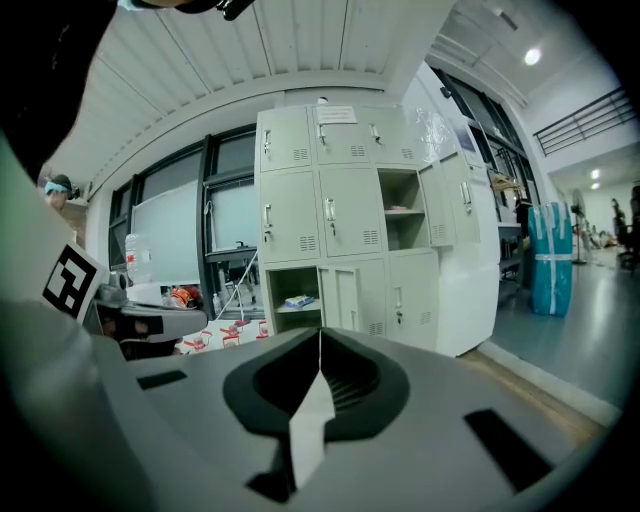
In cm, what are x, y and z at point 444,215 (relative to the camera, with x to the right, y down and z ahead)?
(59.9, -18.6, 59.2)

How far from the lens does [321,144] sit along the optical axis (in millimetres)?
664

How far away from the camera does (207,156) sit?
1.33 m

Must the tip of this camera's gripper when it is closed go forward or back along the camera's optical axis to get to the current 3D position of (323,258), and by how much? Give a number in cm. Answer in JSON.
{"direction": "forward", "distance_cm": 56.4}

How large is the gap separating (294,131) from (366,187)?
1.593ft

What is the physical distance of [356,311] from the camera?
45.6 cm

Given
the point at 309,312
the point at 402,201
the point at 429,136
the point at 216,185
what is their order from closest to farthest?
the point at 429,136 → the point at 402,201 → the point at 309,312 → the point at 216,185

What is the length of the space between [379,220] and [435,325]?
0.68m

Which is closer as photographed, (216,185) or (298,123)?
(298,123)

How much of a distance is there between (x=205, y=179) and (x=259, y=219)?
1.34m

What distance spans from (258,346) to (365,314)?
0.70 meters

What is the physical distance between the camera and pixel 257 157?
661mm

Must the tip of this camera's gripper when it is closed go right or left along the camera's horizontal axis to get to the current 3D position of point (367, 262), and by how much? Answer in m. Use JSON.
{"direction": "right", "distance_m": 0.226}

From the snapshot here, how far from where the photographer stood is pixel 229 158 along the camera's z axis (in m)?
1.46

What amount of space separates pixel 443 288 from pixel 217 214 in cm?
201.3

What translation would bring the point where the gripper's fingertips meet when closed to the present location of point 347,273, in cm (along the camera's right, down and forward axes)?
(10.0, 1.2, 39.1)

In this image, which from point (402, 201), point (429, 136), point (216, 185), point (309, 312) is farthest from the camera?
point (216, 185)

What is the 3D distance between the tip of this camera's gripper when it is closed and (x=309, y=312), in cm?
106.7

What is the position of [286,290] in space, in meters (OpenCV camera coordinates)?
(-0.244, 0.266, 1.072)

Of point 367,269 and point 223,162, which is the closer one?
point 367,269

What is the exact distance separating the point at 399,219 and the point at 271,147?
892 millimetres

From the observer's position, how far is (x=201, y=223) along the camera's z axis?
131.1cm

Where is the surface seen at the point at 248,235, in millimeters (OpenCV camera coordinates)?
(-714, -187, 1420)

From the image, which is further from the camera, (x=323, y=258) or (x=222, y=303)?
(x=222, y=303)

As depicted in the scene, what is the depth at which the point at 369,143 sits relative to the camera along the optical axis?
26.27 inches

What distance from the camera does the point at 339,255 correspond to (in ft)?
2.20

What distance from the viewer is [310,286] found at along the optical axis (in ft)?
3.57
